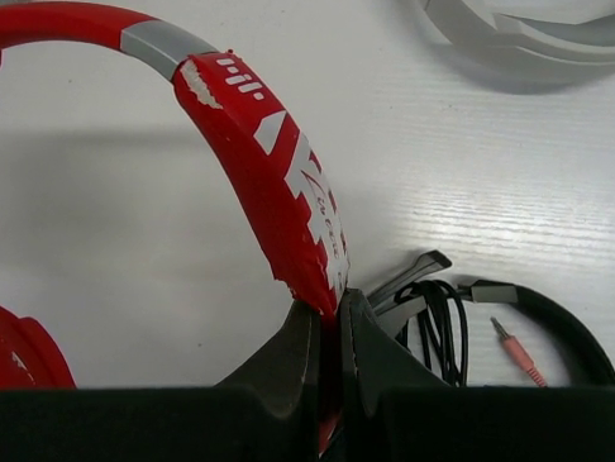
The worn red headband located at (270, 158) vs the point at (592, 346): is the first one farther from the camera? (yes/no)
no
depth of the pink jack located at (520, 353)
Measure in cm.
28.1 cm
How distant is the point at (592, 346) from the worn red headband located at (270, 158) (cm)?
23.1 cm
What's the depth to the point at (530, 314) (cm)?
26.8 cm
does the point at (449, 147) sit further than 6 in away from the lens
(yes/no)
yes
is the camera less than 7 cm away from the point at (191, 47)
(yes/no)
no
